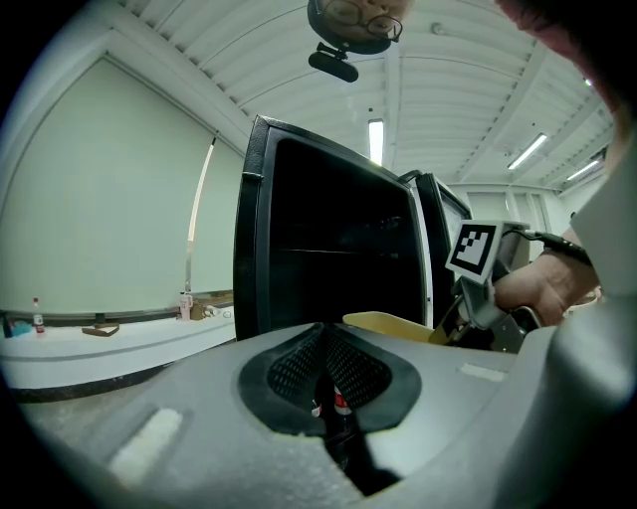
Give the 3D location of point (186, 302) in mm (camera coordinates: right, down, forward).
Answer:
(-1190, 448, 1043)

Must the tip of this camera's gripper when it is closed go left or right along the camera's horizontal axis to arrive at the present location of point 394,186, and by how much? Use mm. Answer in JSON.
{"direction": "right", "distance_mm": 157}

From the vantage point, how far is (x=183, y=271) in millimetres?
1199

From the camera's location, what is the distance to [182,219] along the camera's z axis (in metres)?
1.19

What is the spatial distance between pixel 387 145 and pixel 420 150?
835 millimetres

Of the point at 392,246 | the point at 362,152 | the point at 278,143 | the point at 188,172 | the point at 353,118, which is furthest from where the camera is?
the point at 362,152

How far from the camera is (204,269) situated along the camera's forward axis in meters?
1.43

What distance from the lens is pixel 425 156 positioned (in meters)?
2.30

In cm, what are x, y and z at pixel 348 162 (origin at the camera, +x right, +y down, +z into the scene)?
(4.8, -15.4, 23.3)

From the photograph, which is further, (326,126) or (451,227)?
(326,126)

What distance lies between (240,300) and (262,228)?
7.6 centimetres

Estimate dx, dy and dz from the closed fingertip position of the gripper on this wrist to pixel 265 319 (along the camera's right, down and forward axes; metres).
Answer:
(-0.064, 0.015, 0.030)

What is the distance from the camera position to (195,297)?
4.281 ft

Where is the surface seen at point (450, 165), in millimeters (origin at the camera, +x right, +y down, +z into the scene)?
(2816, -1896, 2394)

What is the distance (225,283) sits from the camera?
5.566ft

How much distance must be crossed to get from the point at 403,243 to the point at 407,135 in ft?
8.98

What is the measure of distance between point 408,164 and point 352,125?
156.4cm

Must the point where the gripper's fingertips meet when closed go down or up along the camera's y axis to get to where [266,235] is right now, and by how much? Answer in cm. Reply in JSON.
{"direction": "up", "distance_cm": 7.1}

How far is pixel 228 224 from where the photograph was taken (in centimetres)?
176.2

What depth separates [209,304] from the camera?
1475mm

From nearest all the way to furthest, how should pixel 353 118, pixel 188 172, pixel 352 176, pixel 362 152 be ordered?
1. pixel 352 176
2. pixel 188 172
3. pixel 353 118
4. pixel 362 152

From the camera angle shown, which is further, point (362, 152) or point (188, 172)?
point (362, 152)

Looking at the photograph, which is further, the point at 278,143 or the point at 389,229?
the point at 389,229

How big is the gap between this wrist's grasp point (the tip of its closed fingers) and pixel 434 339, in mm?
158

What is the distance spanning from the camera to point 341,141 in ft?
7.12

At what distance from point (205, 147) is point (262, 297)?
2193mm

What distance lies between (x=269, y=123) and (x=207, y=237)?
179.1 cm
